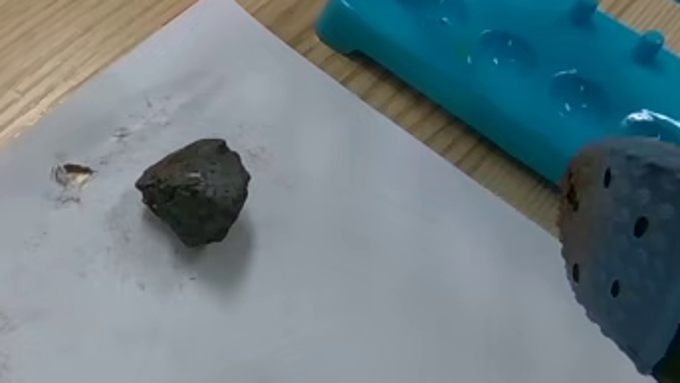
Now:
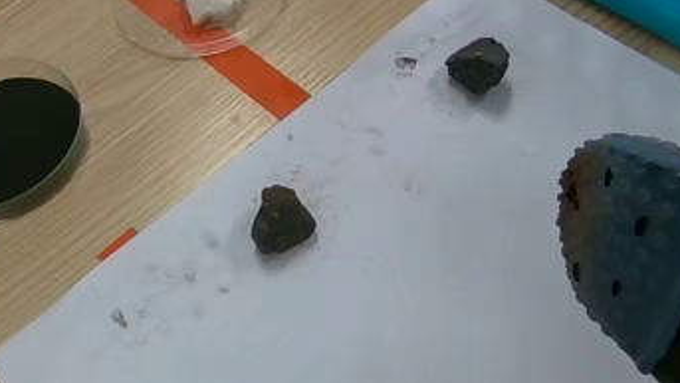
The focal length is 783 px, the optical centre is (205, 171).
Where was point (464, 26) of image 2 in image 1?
[182, 109]
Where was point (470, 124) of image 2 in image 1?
[174, 305]
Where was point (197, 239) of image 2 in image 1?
out of view
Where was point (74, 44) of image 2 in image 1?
out of view
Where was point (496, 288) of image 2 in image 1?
out of view
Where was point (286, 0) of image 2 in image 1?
out of view
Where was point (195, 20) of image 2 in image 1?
out of view
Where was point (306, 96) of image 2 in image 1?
out of view
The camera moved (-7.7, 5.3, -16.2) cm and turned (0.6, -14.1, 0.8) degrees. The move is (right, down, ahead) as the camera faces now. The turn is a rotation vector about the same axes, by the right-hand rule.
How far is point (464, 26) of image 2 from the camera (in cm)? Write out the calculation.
In image 1: (182, 109)
Lens distortion: small
Without the rotation = (182, 109) rotated by (-0.6, 14.1, -0.8) degrees = (377, 115)
Shift in y = 115 − 26 = 89 px
Pixels from centre = 115 − 171 = -56 px
Depth = (focal length × move down − pixels from centre × move ahead) ÷ shift = (783 × 5.3 − (-56) × (-16.2)) ÷ 89 = (4149.9 − 907.2) ÷ 89 = 3242.7 ÷ 89 = 36.4 cm
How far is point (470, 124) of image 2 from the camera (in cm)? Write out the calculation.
In image 1: (174, 305)
Lens distortion: small
Without the rotation = (174, 305) rotated by (-0.6, 14.1, -0.8) degrees = (371, 315)
Shift in y = 315 − 124 = 191 px
Pixels from centre = 315 − 171 = 144 px
Depth = (focal length × move down − pixels from centre × move ahead) ÷ shift = (783 × 5.3 − 144 × (-16.2)) ÷ 191 = (4149.9 − (-2332.8)) ÷ 191 = 6482.7 ÷ 191 = 33.9 cm
